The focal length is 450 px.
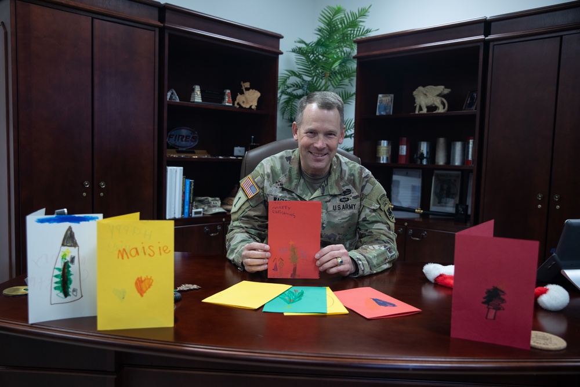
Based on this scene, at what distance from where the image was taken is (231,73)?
3.58 meters

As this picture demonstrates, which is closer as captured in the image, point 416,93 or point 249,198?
point 249,198

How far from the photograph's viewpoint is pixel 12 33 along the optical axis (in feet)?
7.22

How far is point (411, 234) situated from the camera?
305cm

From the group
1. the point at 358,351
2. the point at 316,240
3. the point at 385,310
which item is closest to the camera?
the point at 358,351

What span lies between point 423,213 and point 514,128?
89cm

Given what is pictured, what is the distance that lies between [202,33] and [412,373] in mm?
2483

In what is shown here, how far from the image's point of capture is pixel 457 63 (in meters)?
3.22

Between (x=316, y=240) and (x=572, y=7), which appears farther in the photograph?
(x=572, y=7)

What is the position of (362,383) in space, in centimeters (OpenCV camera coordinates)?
(15, 39, 93)

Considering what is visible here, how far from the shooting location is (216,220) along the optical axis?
304 cm

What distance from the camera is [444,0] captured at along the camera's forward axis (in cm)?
340

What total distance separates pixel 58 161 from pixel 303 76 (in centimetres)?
221

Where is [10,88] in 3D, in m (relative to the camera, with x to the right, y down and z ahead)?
(-1.38, -0.52, 2.23)

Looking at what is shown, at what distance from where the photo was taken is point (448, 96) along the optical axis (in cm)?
332

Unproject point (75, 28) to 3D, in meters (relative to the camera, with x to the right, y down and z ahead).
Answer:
(-1.13, -0.87, 2.38)

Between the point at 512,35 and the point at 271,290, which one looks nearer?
the point at 271,290

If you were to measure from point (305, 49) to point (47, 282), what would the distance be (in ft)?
10.1

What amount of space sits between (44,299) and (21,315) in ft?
0.35

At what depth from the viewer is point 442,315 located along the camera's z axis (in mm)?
1067

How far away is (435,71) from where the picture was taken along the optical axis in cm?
339

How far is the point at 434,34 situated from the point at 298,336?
8.39 feet

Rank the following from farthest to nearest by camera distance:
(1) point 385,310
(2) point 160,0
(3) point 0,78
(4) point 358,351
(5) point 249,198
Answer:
(2) point 160,0
(3) point 0,78
(5) point 249,198
(1) point 385,310
(4) point 358,351
